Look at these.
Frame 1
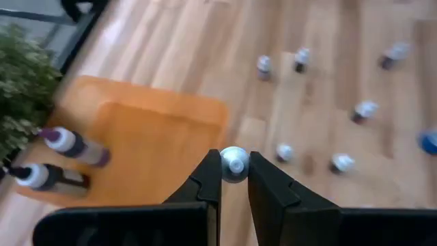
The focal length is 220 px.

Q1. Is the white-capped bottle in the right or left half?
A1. left

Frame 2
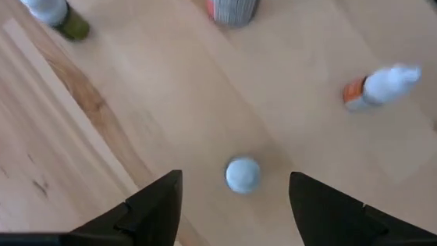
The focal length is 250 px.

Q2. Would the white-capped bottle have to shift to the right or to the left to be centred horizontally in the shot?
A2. left

